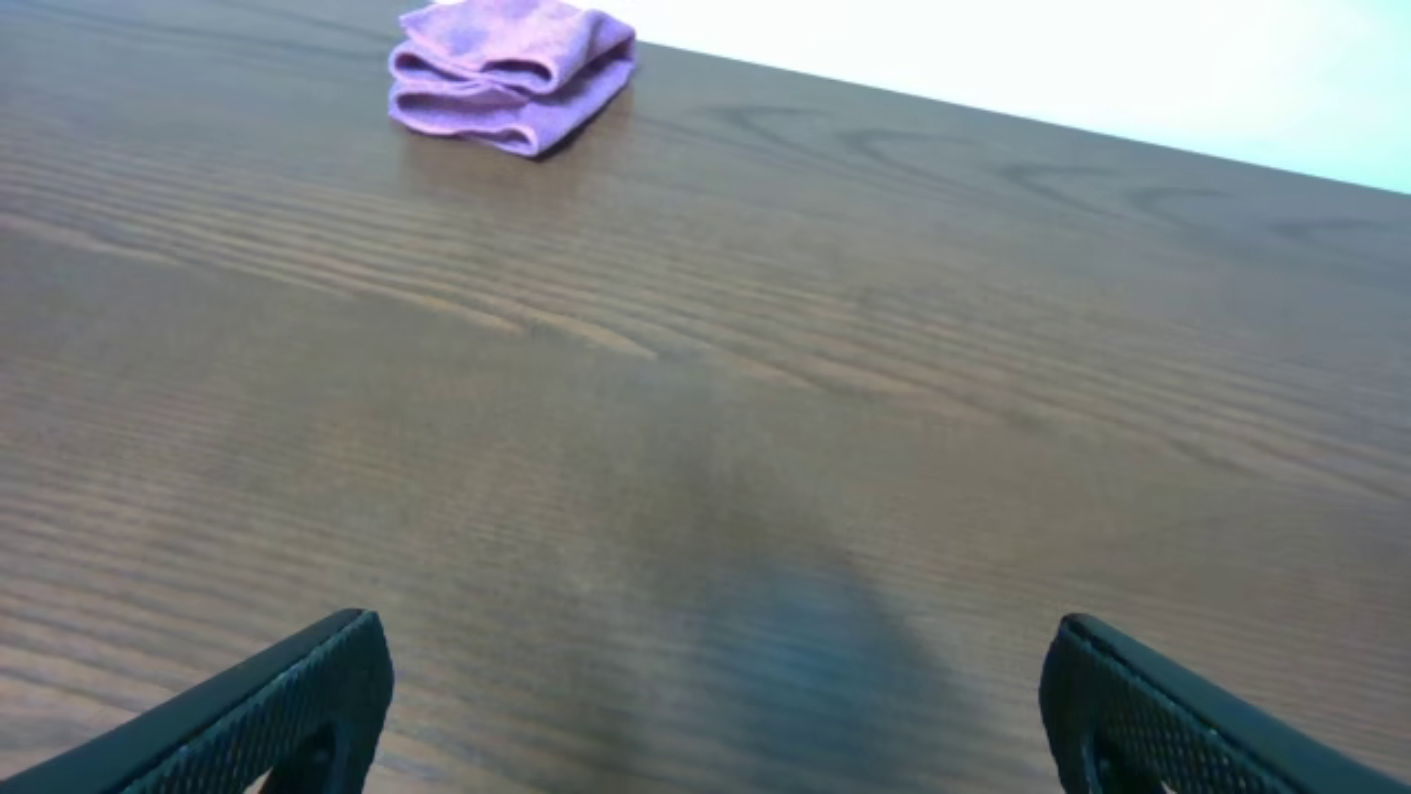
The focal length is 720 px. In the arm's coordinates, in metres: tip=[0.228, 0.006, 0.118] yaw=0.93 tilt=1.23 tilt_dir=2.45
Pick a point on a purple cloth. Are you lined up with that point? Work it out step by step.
Purple cloth: at (508, 67)
Going straight down, the gripper lands: below the picture
Offset right in the picture ≈ -0.104 m
Offset up in the picture ≈ 0.377 m
Picture right, in the arm's axes = (cos(yaw), sin(yaw)) = (cos(0.93), sin(0.93)) = (0.598, 0.802)
Picture up, in the arm's axes = (-sin(yaw), cos(yaw)) = (-0.802, 0.598)
Move = offset right * picture right + offset up * picture up = -0.104 * (0.598, 0.802) + 0.377 * (-0.802, 0.598) = (-0.365, 0.142) m
Goal = tip + move = (0.228, 0.006) + (-0.365, 0.142) = (-0.137, 0.148) m
Distance to move = sqrt((-0.365)^2 + 0.142^2) = 0.392 m
Lined up (within 0.02 m)? 0.392 >= 0.02, so no
